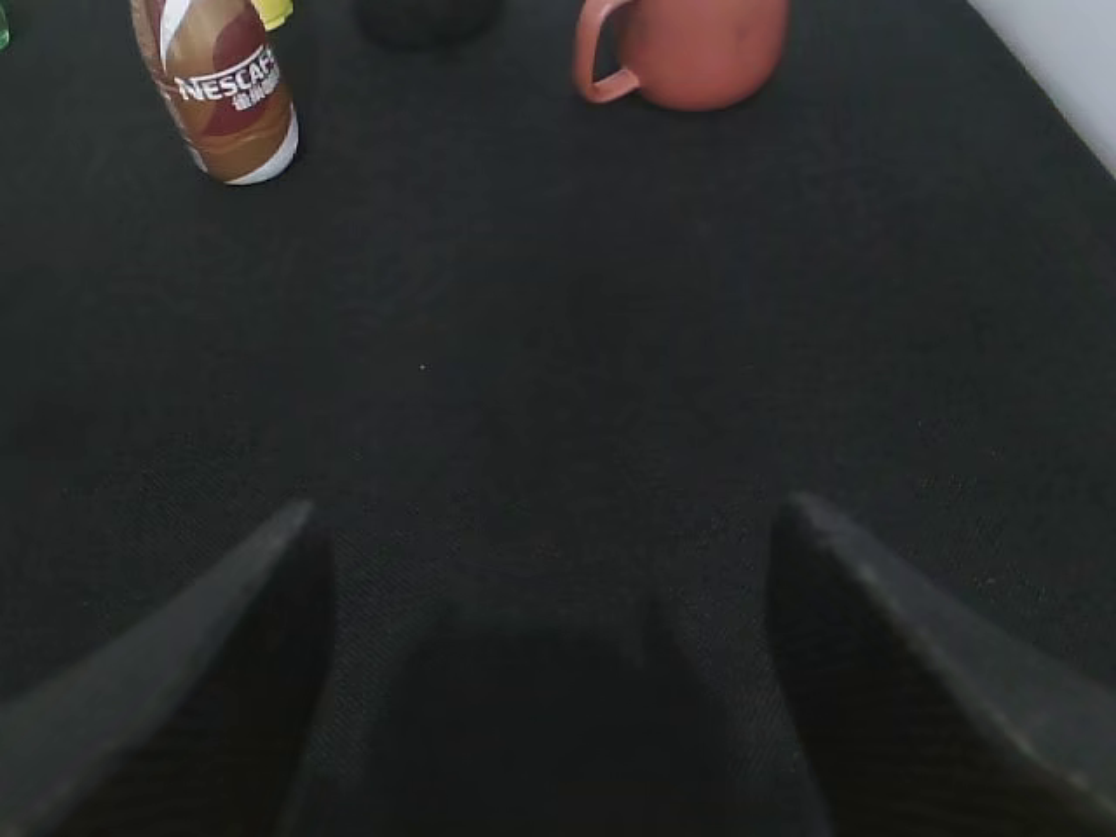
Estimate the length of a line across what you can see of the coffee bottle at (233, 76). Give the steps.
Physical size ≈ 4.4 cm
Edges: (166, 103), (275, 60)
Apparent size = sqrt((275 - 166)^2 + (103 - 60)^2) = 117 px
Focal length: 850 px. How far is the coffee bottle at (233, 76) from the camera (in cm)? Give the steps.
Depth = focal length * physical size / apparent size = 850 * 4.4 / 117 = 32.0 cm
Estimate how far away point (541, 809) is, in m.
0.22
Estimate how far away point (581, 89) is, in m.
0.38
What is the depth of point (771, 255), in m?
0.32
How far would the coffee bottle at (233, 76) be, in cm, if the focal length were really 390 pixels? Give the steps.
Depth = focal length * physical size / apparent size = 390 * 4.4 / 117 = 14.7 cm
